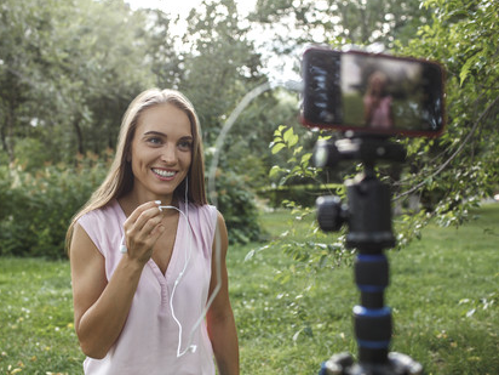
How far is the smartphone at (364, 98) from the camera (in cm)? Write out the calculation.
Edges: (301, 89), (445, 102)
Physical span across the line of sight ~ 25.0 cm
Apparent span = sqrt((445 - 301)**2 + (102 - 89)**2) = 145 px
Focal length ~ 490 px
Distance from the camera = focal length * physical span / apparent span = 490 * 25.0 / 145 = 84.5 cm
